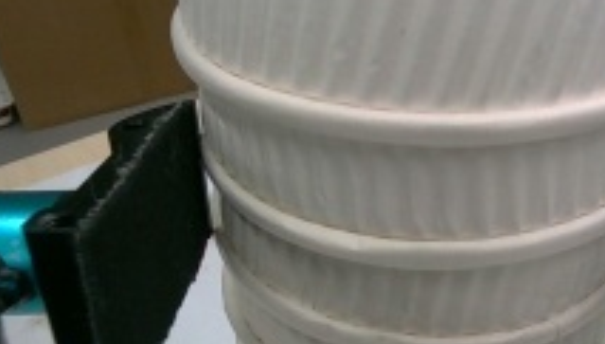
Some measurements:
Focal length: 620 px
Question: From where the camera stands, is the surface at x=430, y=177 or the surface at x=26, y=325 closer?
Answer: the surface at x=430, y=177

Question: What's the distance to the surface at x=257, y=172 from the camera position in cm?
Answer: 8.2 centimetres

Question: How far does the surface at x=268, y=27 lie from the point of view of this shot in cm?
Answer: 6.9 centimetres

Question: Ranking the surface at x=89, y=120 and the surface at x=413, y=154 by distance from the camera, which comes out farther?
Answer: the surface at x=89, y=120

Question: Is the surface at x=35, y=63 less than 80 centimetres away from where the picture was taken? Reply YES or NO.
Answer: NO

